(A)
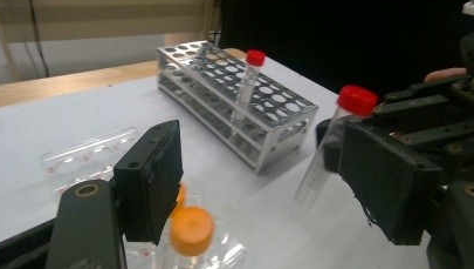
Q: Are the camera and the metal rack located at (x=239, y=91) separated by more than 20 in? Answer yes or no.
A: no
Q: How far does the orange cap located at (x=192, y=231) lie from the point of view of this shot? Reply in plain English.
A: It's roughly 4.6 in from the lens.
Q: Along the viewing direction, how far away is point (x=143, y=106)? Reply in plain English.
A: 15.5 in or so.
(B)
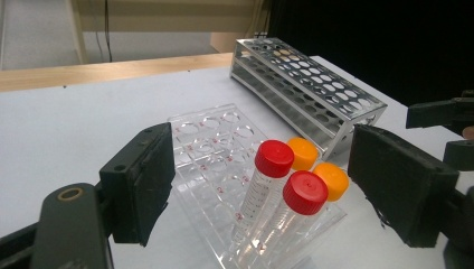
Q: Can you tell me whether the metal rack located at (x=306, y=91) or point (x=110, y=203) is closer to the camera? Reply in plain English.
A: Point (x=110, y=203) is closest.
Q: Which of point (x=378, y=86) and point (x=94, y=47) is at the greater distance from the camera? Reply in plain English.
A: My answer is point (x=94, y=47).
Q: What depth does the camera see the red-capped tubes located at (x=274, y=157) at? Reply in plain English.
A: Looks like 5.2 in.
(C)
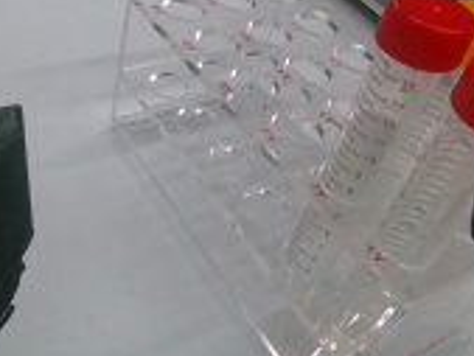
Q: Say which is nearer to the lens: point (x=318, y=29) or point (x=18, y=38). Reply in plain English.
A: Point (x=318, y=29), I think.
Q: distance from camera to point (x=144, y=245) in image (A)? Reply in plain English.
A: Roughly 6.2 in.
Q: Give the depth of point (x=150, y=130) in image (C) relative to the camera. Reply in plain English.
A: 11.0 in, roughly.
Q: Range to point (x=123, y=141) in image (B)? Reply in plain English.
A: Maybe 11.4 in.
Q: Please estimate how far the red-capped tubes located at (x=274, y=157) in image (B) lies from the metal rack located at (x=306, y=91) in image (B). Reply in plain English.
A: Approximately 8.8 in.
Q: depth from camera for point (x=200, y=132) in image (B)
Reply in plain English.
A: Looks like 8.8 in.
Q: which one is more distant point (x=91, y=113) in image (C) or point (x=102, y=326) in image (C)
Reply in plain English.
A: Point (x=91, y=113) in image (C) is further away.
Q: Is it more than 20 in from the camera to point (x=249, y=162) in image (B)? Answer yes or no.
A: no
